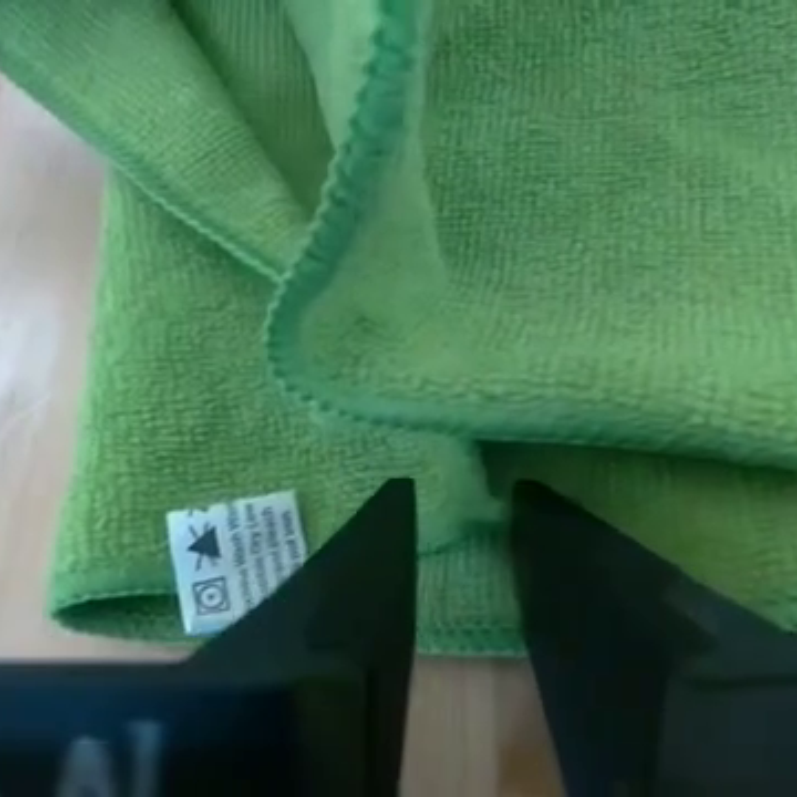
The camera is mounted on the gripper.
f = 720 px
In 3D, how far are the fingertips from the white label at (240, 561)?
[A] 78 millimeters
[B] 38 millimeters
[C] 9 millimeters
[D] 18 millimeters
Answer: B
